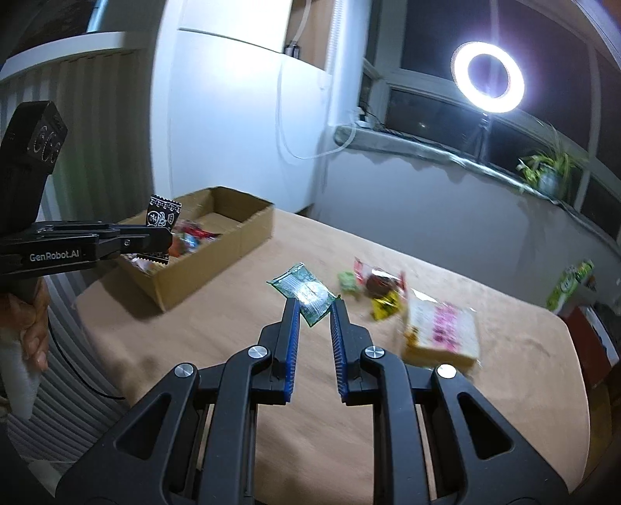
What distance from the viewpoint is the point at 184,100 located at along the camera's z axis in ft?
1.050

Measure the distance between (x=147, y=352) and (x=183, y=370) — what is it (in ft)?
0.669

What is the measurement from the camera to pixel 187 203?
1.368 feet

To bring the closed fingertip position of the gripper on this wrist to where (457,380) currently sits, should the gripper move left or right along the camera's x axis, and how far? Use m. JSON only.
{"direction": "right", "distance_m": 0.044}

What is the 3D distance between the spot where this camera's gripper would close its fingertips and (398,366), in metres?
0.068

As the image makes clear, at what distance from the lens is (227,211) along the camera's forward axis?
1.541ft

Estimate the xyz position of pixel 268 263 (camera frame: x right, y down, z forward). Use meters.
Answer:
(-0.066, 0.027, 0.367)

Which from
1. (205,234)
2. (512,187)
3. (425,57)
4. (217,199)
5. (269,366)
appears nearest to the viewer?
(269,366)

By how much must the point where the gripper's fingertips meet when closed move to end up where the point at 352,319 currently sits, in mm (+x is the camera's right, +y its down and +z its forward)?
(50, 56, 159)

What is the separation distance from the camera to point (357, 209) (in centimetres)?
88.6

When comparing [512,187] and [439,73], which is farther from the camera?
[439,73]

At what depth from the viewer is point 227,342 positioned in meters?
0.232

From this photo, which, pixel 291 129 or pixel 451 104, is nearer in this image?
pixel 291 129

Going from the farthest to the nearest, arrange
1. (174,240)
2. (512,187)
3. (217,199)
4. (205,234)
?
(512,187) > (217,199) > (205,234) > (174,240)

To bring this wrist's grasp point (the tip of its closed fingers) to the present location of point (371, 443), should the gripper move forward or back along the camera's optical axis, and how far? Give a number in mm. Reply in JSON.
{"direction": "forward", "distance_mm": 22}

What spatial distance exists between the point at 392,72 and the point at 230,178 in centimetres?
133.6

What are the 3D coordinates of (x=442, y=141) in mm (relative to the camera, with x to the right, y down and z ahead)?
(830, -661, 1253)

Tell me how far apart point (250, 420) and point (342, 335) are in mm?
49

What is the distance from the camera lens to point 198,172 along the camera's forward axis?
0.427 metres

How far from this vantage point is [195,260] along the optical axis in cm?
27.1

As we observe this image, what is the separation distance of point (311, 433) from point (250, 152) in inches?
22.22

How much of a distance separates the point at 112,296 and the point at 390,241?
0.853 meters

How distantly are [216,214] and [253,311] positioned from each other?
28.0 centimetres

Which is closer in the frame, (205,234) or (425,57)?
(205,234)

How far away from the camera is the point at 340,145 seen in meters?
0.811

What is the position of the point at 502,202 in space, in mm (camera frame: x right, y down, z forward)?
(643, -144, 609)

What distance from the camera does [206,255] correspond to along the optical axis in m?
0.286
